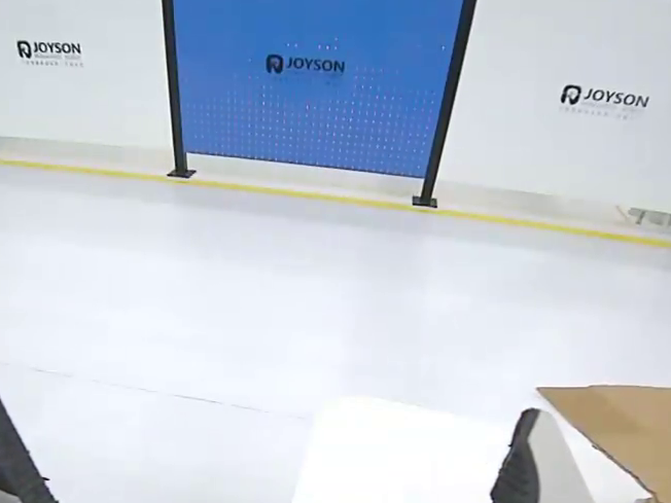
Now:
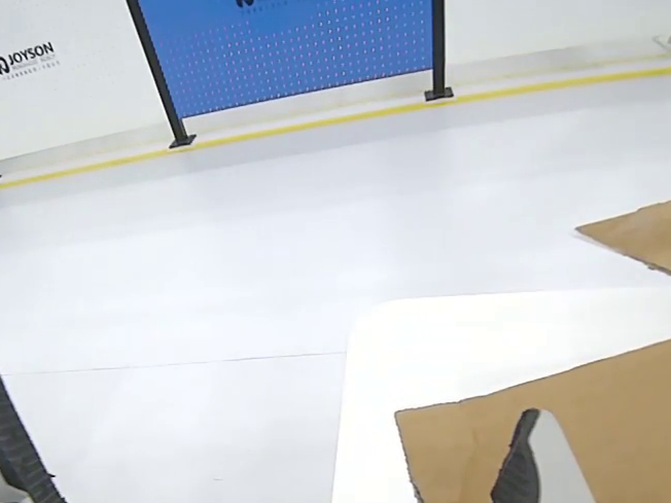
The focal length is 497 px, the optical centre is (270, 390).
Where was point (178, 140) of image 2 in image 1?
[178, 171]
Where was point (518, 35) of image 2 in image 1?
[504, 171]
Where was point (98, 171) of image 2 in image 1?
[91, 176]
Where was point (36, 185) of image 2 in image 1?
[23, 171]
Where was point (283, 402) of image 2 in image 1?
[219, 450]
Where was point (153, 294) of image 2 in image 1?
[116, 311]
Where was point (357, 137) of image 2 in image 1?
[344, 218]
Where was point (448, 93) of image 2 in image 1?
[433, 203]
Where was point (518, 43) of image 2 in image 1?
[502, 178]
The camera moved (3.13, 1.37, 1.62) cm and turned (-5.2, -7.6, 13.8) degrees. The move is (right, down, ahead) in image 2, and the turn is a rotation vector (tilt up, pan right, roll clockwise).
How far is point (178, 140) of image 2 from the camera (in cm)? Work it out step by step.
Match in image 1: (178, 171)
Lens distortion: small
Corrected for the turn = (178, 171) rotated by (5.2, 7.6, -13.8) degrees = (186, 142)
Disparity in x = 186 - 178 = 8 px, too small to triangulate
Depth: about 275.4 cm
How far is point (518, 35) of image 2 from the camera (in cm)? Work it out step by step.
Match in image 1: (504, 171)
Lens distortion: too large to triangulate
Depth: about 225.1 cm
